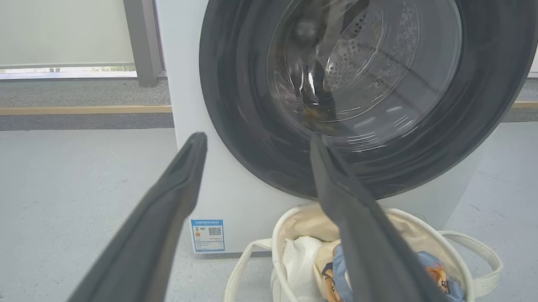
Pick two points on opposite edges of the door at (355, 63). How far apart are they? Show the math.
Real size ≈ 47.0 cm
Edge pixels: (200, 63), (531, 63)
Size in pixels = 531 - 200 = 331 px
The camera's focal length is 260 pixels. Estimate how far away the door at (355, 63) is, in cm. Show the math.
Depth = focal length · real size / size in pixels = 260 · 47.0 / 331 = 36.9 cm
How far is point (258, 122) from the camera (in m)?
0.413
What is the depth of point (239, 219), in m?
0.541
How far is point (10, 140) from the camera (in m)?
1.050
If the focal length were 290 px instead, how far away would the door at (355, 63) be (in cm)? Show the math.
Depth = focal length · real size / size in pixels = 290 · 47.0 / 331 = 41.2 cm
